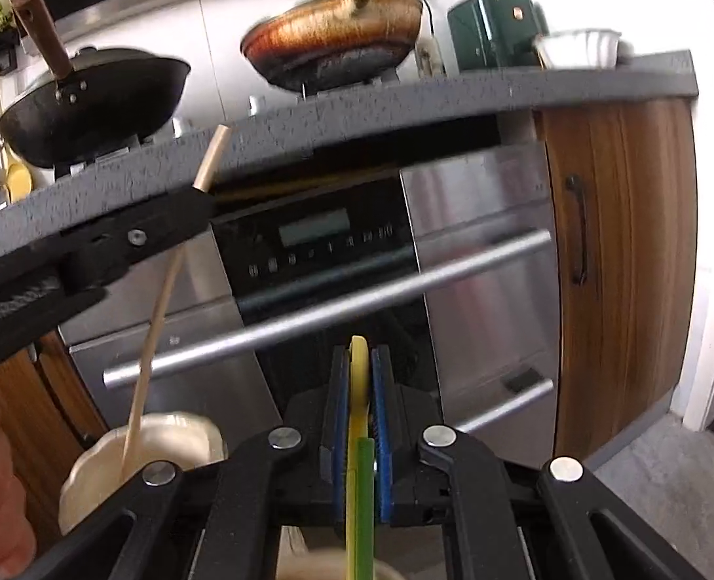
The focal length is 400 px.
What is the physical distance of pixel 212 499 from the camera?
0.069m

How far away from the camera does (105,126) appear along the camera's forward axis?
1.513 feet

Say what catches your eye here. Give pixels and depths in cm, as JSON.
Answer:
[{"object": "flat yellow-green utensil", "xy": [360, 488], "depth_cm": 10.9}]

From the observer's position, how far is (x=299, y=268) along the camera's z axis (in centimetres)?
39.1

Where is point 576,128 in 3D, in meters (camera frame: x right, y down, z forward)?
(0.283, -0.203, 0.434)

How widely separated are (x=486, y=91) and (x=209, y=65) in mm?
690

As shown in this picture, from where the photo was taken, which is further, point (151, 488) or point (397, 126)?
point (397, 126)

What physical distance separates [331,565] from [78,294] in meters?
0.119

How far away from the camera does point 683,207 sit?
554 millimetres

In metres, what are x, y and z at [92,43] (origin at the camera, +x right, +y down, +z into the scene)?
(-0.631, -0.568, 0.663)

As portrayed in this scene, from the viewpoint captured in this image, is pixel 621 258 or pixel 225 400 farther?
pixel 621 258

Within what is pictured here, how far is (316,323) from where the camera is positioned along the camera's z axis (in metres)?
0.362

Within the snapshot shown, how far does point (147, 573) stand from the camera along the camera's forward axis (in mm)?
46

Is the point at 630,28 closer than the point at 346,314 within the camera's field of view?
No

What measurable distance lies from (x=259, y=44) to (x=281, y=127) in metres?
0.315

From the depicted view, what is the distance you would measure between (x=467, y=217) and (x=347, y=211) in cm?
13.5

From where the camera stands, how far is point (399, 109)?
342mm

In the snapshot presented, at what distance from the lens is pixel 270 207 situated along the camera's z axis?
367 millimetres
